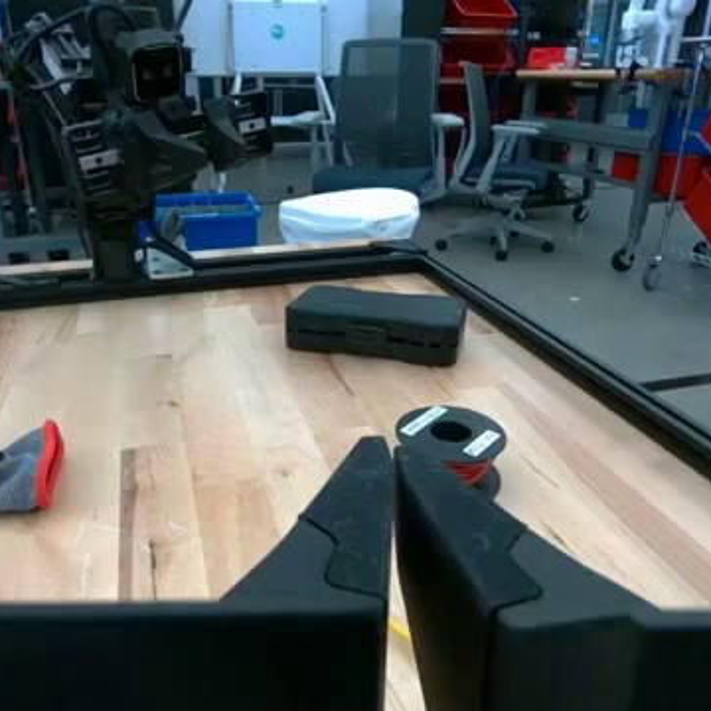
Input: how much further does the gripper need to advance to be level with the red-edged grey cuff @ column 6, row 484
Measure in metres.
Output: 0.230 metres
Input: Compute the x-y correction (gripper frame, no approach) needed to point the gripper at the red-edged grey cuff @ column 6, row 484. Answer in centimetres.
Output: left: 20.5 centimetres, down: 14.6 centimetres
